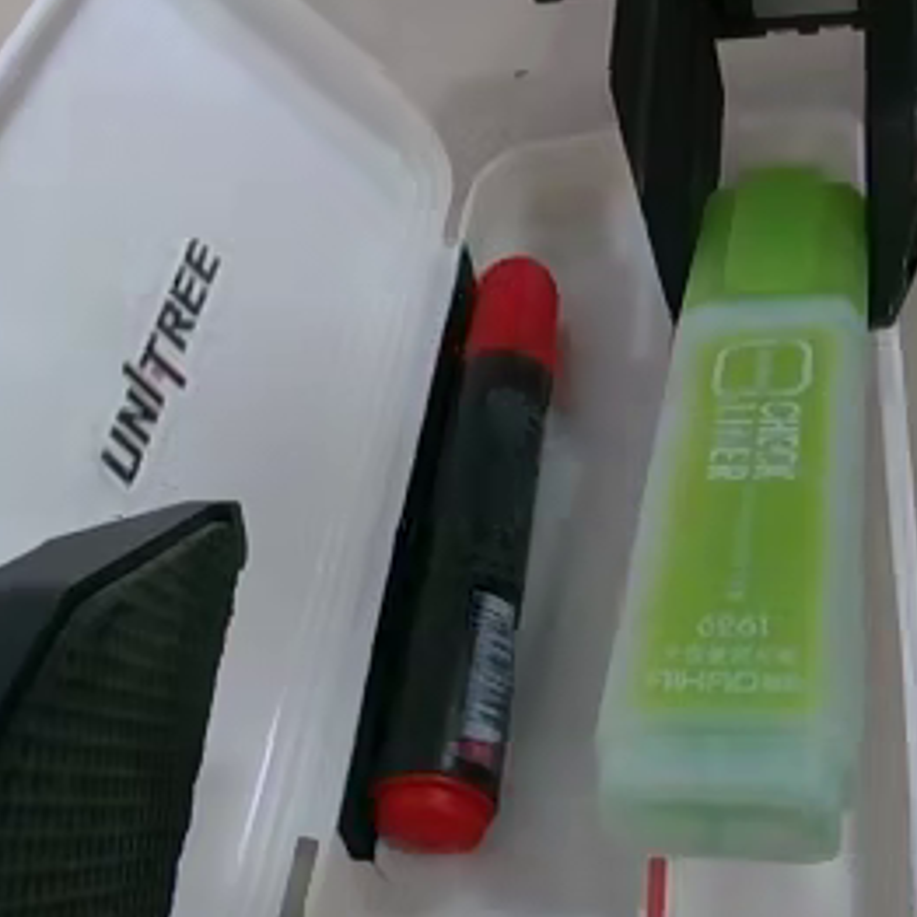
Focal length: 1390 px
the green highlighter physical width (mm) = 27
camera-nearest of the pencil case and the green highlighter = green highlighter
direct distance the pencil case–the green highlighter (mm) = 103
